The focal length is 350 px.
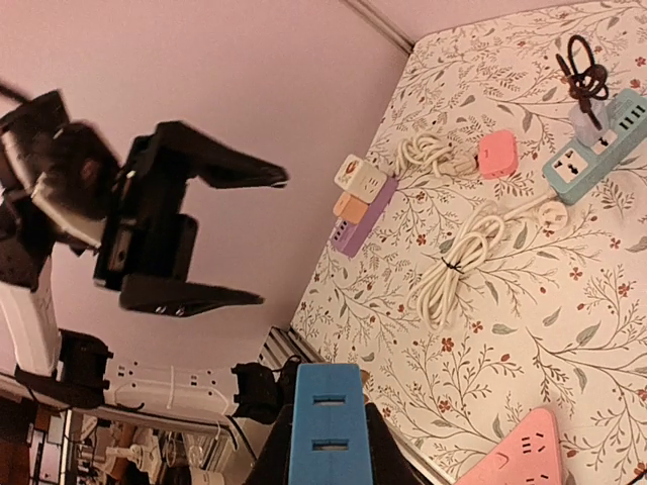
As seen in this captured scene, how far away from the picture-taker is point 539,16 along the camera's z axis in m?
0.420

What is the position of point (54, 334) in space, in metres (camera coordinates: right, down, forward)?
(-0.323, 0.113, 0.313)

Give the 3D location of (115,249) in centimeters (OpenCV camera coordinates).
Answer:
(-12.7, 0.5, 18.3)

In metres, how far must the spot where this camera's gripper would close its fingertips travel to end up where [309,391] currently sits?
0.022

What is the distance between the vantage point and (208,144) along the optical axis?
0.621 feet

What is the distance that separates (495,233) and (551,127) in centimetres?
16.6

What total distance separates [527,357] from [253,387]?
0.371 meters

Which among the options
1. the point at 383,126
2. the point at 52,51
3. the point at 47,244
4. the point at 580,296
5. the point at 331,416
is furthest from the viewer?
the point at 383,126

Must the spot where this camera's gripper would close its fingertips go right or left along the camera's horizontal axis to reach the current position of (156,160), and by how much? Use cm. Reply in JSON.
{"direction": "left", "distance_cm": 10.4}

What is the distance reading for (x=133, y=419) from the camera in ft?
1.952

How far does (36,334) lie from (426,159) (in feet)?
1.826

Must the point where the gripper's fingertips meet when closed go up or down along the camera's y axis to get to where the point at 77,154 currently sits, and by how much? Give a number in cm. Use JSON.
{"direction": "up", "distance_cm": 9.3}

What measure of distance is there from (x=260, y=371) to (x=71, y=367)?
0.921 feet

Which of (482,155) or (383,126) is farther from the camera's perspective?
(383,126)

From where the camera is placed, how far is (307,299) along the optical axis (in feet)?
2.217

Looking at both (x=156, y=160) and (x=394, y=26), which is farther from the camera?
(x=394, y=26)

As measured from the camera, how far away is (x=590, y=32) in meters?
0.334

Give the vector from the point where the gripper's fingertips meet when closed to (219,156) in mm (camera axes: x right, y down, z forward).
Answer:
(-62, -101, 96)

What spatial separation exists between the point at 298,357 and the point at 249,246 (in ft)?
0.783

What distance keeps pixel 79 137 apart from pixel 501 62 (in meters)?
0.586

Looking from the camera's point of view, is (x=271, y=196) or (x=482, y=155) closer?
(x=482, y=155)

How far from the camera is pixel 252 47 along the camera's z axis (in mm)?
582

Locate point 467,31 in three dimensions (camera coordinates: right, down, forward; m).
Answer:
(0.282, -0.414, 0.559)

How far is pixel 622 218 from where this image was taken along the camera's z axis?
0.267 metres

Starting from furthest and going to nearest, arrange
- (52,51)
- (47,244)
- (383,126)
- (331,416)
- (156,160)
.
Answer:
(383,126) > (52,51) > (47,244) > (156,160) > (331,416)

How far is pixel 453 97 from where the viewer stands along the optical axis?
0.538 metres

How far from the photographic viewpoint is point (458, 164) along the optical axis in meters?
0.444
